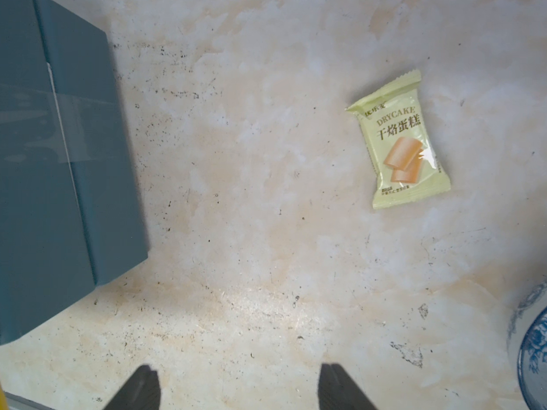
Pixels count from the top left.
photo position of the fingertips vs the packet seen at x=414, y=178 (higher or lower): lower
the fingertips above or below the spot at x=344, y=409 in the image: above
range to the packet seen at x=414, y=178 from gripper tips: 19 cm
